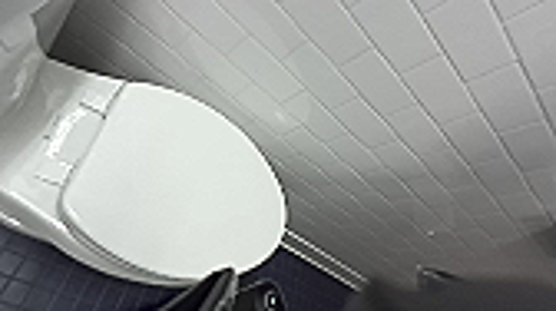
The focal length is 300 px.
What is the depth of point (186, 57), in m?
0.612
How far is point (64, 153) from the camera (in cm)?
46.7
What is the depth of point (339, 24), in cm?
48.1
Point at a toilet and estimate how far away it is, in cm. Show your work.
Position in the image: (140, 183)
Edges: (58, 247), (162, 89)
Apparent span = √((162 - 58)² + (247 - 89)²) = 189 px
Actual span ≈ 32.1 cm
Depth = focal length · actual span / apparent span = 300 · 32.1 / 189 = 51.0 cm
